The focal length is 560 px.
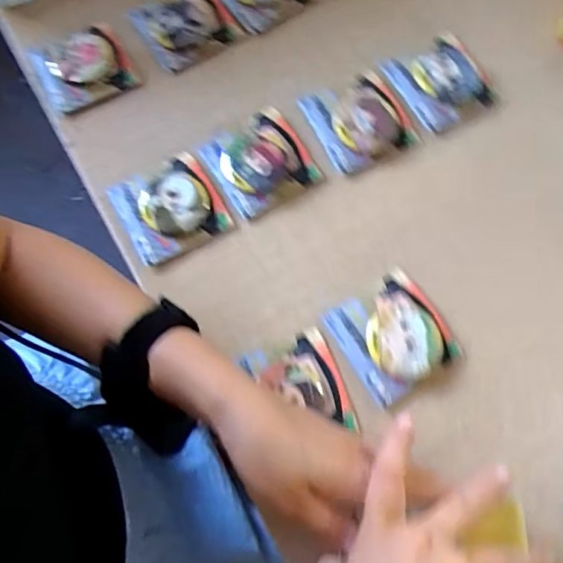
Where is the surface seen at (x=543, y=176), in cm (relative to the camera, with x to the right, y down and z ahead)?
(23.0, -9.2, 48.9)

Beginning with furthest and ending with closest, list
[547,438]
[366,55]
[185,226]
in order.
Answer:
[366,55], [185,226], [547,438]

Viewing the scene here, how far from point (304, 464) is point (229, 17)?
1.465 ft

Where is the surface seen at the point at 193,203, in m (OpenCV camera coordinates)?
(-0.076, -0.067, 0.477)

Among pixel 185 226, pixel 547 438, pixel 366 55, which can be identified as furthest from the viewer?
pixel 366 55

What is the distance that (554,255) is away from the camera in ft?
1.542

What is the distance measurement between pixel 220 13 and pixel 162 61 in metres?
0.079

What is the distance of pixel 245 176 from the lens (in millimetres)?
483

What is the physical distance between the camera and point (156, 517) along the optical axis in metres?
0.515

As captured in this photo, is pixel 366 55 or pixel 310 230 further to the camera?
pixel 366 55

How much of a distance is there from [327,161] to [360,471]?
281 millimetres

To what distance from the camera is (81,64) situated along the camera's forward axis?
0.523 meters

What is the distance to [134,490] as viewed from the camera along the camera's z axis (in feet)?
1.660

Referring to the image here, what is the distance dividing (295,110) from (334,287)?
174mm

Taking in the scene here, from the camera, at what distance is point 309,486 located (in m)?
0.299

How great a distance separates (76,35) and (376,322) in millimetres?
406

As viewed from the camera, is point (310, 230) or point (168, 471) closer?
point (310, 230)

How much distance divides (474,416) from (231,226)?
249 millimetres

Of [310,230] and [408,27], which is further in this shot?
[408,27]

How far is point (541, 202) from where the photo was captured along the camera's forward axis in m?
0.483

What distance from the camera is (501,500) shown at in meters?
0.318

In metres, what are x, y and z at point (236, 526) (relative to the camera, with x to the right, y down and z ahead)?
(-0.046, 0.247, 0.562)

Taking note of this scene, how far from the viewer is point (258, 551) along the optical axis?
0.560 metres
